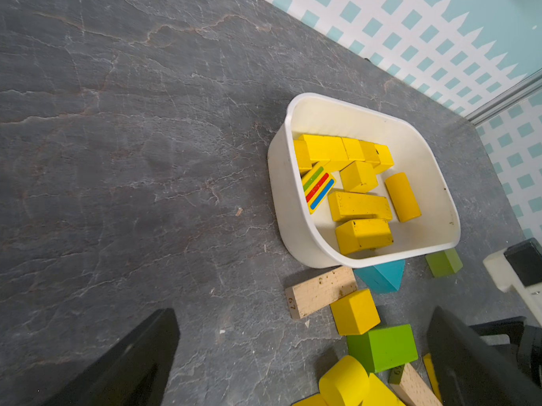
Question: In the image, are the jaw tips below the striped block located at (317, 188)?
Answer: Yes.

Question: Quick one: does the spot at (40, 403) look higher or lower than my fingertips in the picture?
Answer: Lower.

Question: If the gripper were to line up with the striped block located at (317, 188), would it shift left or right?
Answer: Right.

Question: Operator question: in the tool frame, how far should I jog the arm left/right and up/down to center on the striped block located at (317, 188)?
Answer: Right by 18 millimetres and down by 42 millimetres.

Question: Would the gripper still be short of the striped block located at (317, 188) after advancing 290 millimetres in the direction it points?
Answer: No.

